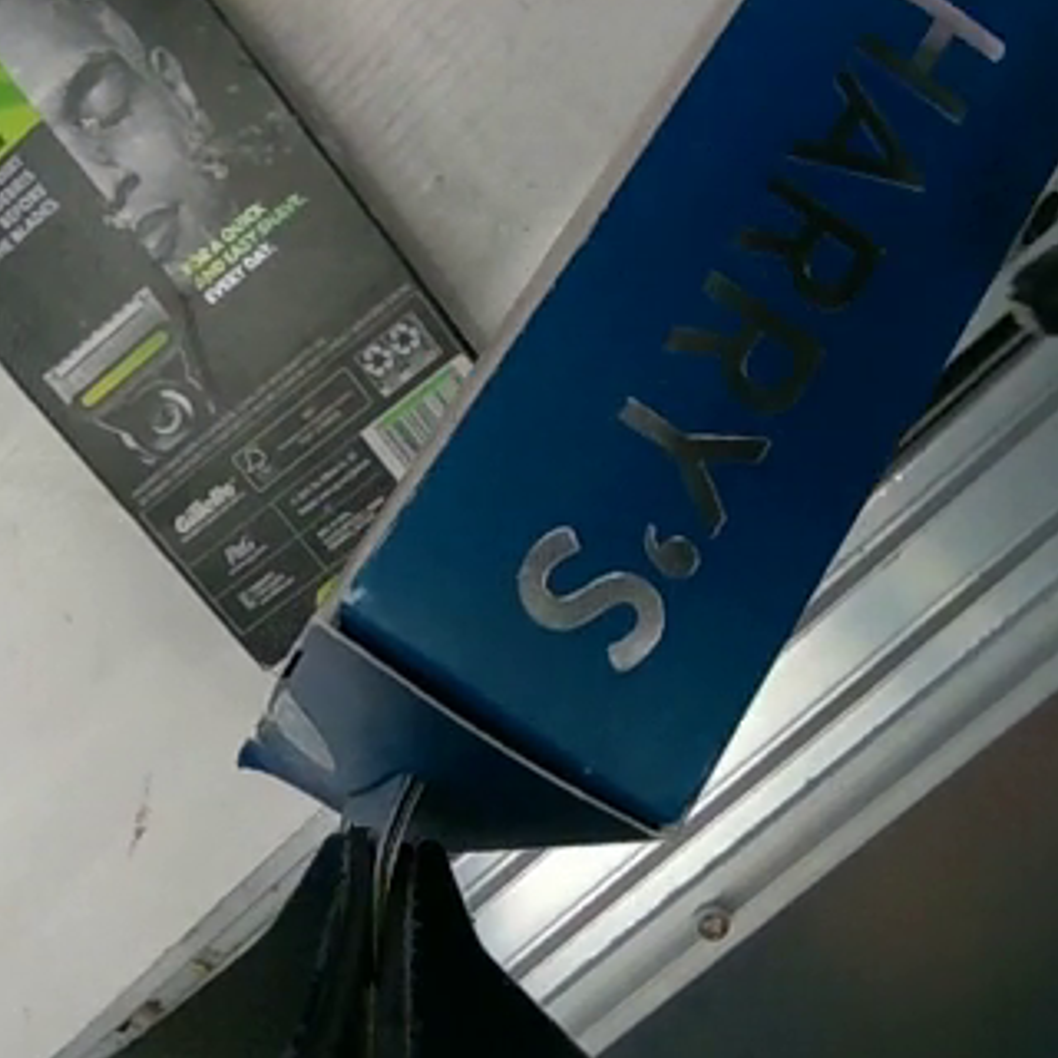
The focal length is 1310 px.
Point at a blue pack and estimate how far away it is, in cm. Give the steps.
Position in the image: (563, 619)
Edge pixels: (565, 240), (899, 435)
Size in the image = √((899 − 565)² + (435 − 240)²) = 387 px
True size ≈ 3.3 cm
Depth = focal length × true size / size in the image = 1310 × 3.3 / 387 = 11.2 cm
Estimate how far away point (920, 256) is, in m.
0.11
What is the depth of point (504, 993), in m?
0.10
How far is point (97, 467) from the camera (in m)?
0.33
